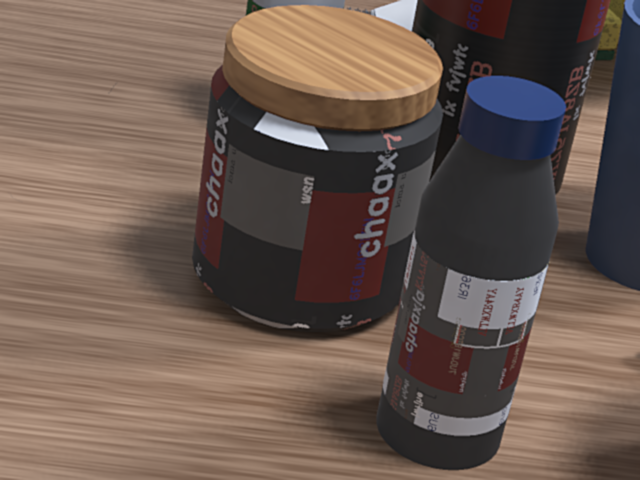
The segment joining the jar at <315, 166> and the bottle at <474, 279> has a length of 8.1 centimeters.
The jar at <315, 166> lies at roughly 47.5 centimeters from the camera.
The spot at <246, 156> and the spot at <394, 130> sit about 5.2 centimeters from each other.
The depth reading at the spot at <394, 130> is 48.1 centimeters.
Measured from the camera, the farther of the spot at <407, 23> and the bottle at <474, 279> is the spot at <407, 23>.
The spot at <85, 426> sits 45.4 centimeters from the camera.
